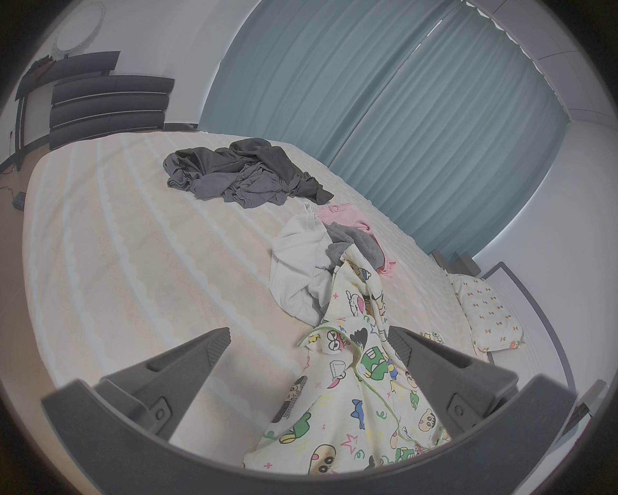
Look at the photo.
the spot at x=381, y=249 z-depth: 427 mm
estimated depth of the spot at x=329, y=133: 1196 mm
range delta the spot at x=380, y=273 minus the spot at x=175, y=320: 338 mm
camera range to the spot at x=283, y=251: 286 mm
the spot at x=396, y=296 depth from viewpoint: 436 mm
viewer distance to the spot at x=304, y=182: 534 mm
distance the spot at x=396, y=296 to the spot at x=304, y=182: 455 mm
